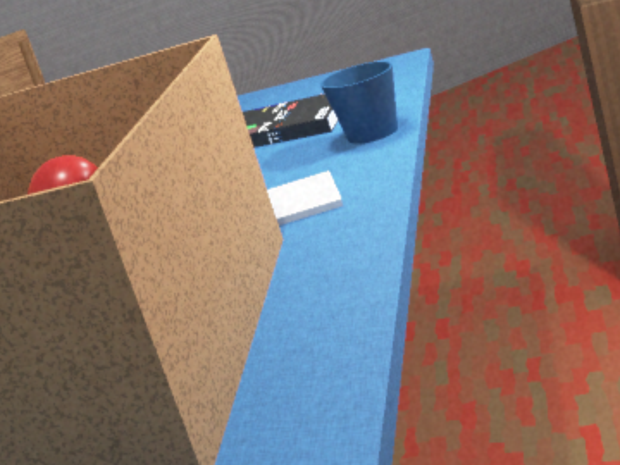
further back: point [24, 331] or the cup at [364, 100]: cup at [364, 100]
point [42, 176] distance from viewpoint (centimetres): 75.3
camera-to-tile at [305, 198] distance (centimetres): 103.9
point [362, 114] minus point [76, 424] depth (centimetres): 53.5
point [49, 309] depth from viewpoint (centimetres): 58.9
